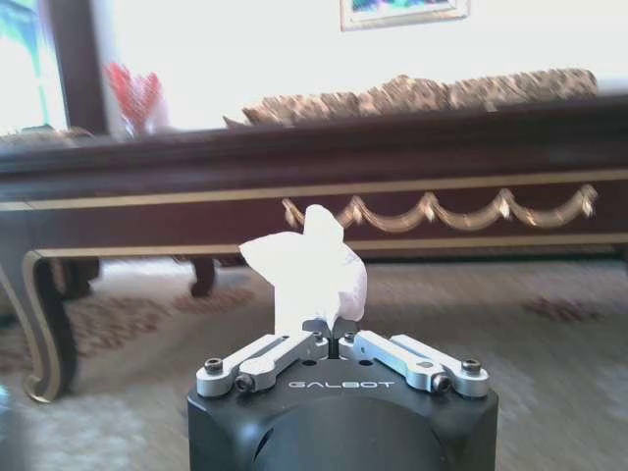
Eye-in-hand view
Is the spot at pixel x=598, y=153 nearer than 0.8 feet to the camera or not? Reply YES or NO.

NO

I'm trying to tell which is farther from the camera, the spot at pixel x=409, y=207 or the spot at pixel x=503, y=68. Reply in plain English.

The spot at pixel x=503, y=68, I'd say.

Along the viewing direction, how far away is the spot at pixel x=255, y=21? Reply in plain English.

The depth is 7.7 feet.

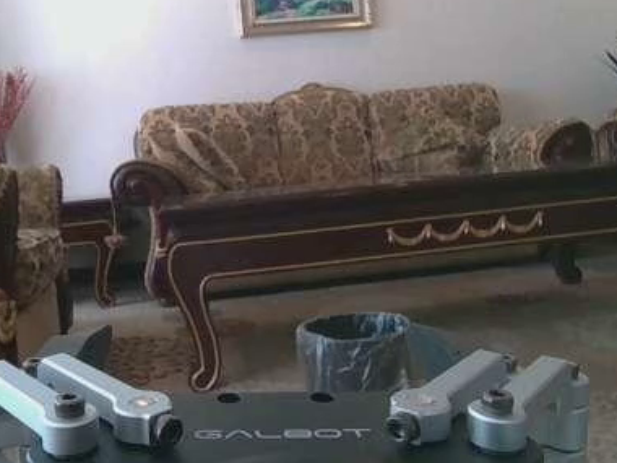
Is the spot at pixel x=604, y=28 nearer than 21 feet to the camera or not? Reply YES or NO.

YES

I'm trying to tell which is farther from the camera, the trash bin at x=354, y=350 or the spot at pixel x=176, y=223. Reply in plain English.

The spot at pixel x=176, y=223, I'd say.

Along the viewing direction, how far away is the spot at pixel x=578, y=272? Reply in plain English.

The depth is 8.9 feet.

